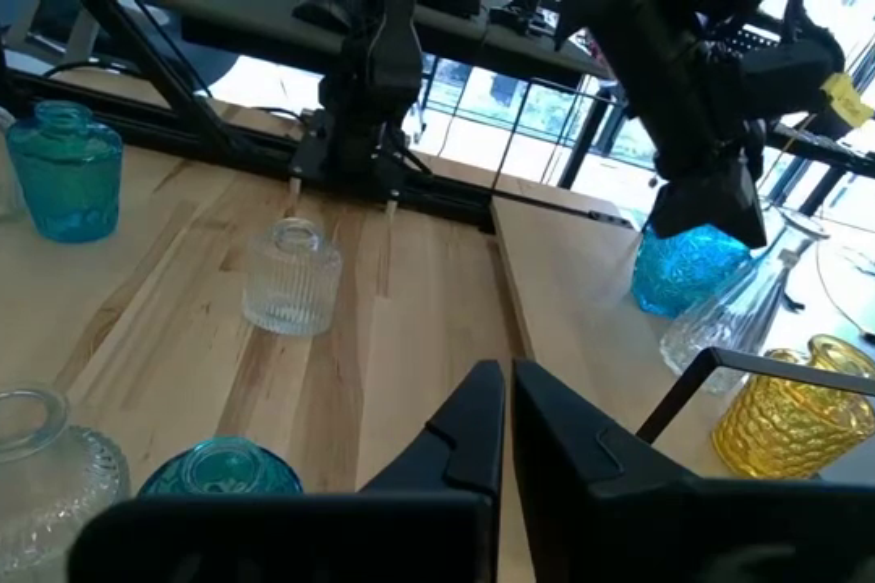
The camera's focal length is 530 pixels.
Question: If a robot misplaced the amber vase seen at (x=793, y=423) onto the blue vase seen at (x=65, y=148)'s location, which direction in the image fixes it, left or right?
Answer: right

Question: Splitting the image with a vertical line between the blue vase seen at (x=65, y=148) and the amber vase seen at (x=793, y=423), is the blue vase seen at (x=65, y=148) in the left or right part?
Answer: left

